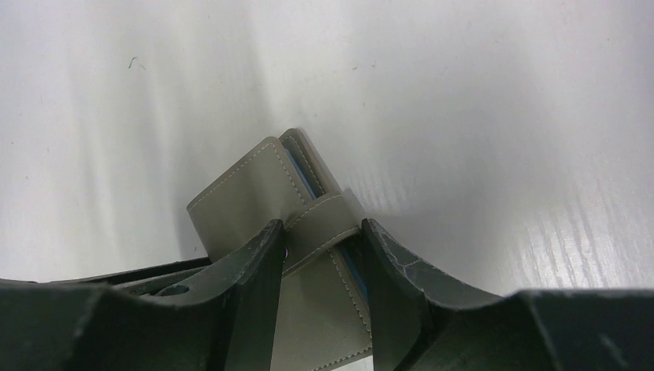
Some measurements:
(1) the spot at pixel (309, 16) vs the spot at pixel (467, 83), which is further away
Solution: The spot at pixel (309, 16)
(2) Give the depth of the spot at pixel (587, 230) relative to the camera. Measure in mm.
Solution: About 116 mm
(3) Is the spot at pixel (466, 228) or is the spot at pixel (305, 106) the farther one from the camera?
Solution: The spot at pixel (305, 106)
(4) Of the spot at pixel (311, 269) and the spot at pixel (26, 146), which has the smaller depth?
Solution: The spot at pixel (311, 269)
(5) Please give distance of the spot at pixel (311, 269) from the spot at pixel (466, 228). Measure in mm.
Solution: About 71 mm
